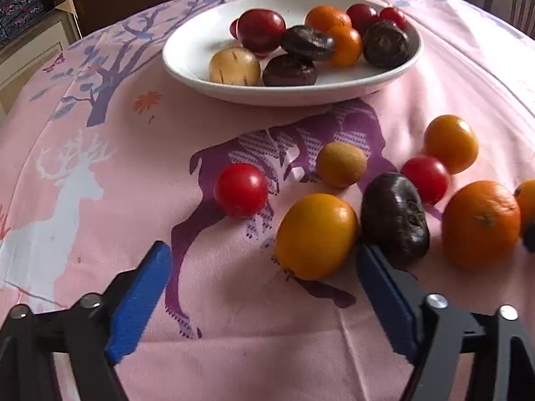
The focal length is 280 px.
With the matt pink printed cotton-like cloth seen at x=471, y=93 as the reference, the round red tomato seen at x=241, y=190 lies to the left in the picture.
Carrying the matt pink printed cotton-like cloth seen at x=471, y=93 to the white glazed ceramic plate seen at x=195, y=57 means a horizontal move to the left in the frame.
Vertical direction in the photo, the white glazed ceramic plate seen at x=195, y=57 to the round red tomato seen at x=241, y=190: down.
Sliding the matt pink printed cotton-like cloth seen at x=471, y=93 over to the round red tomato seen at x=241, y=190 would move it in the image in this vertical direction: down.
